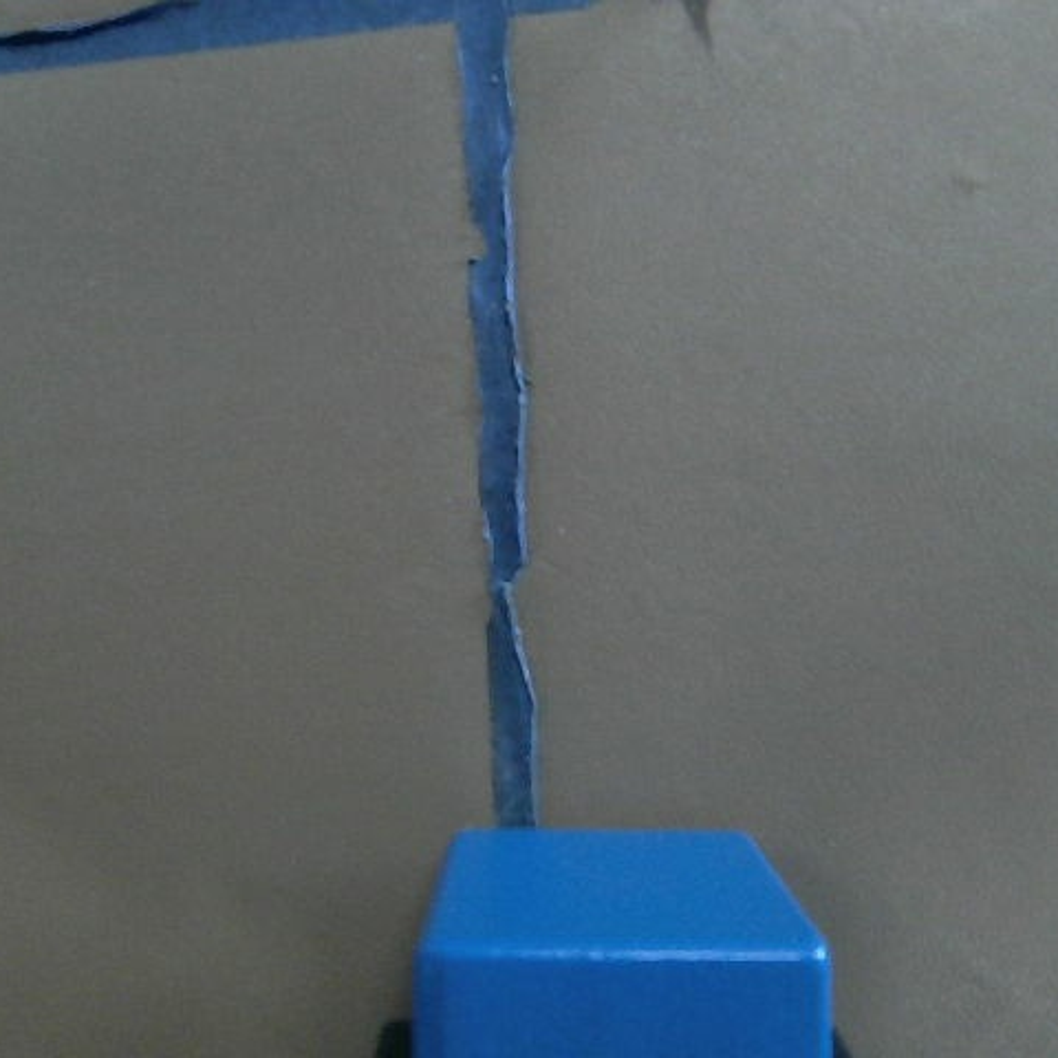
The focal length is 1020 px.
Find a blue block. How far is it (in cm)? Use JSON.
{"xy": [574, 942], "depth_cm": 12.0}
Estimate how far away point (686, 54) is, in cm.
17.6
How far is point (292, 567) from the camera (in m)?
0.182
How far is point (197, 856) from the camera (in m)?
0.183
